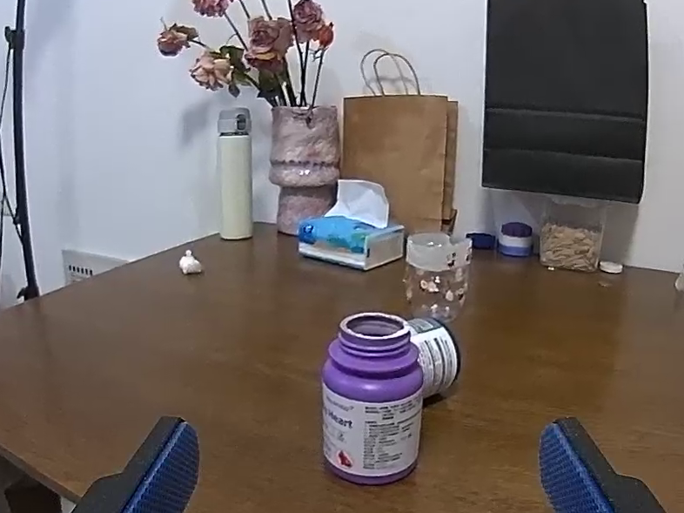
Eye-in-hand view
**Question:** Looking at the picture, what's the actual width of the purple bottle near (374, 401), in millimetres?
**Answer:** Approx. 60 mm.

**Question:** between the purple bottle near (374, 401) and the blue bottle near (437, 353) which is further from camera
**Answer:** The blue bottle.

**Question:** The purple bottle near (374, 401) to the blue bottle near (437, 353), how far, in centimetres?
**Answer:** Approx. 11.0 cm.

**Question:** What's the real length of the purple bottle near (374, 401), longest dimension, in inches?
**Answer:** Approx. 4.3 in.

